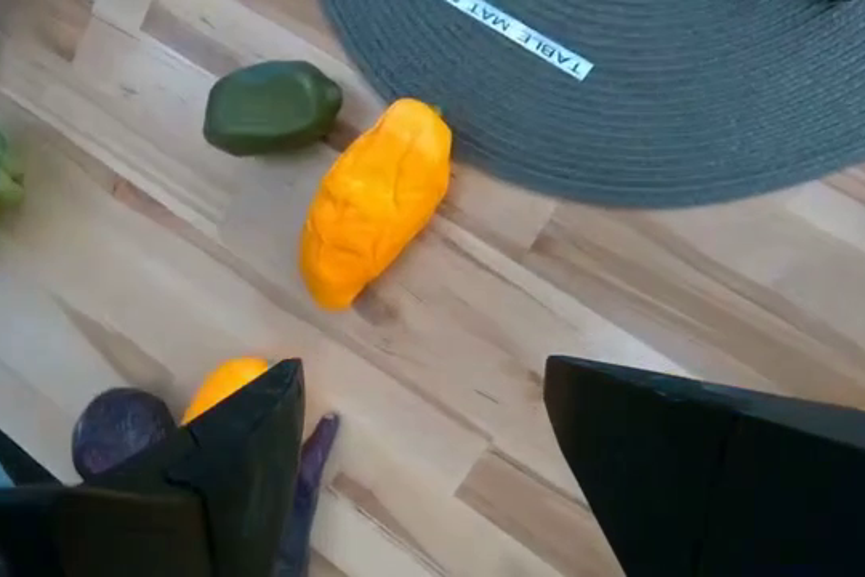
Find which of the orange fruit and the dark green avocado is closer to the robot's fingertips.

orange fruit

